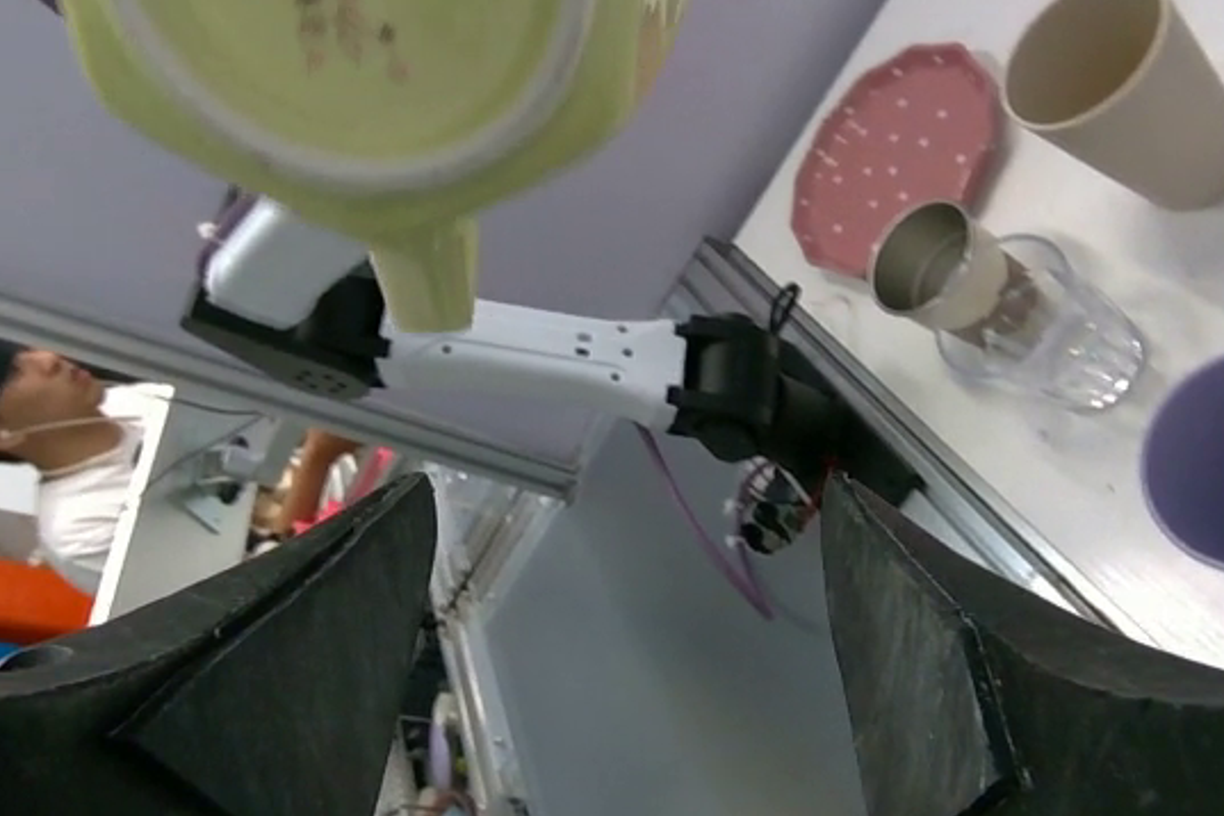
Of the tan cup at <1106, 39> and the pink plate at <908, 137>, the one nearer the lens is the tan cup.
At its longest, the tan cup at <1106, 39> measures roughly 136 mm.
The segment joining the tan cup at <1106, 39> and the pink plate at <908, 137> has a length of 228 mm.
